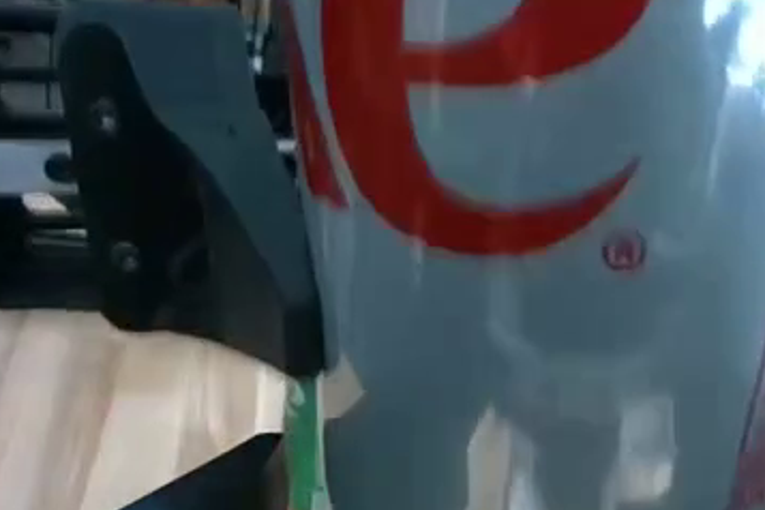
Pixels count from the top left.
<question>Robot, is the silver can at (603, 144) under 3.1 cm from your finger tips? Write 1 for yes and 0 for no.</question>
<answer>0</answer>
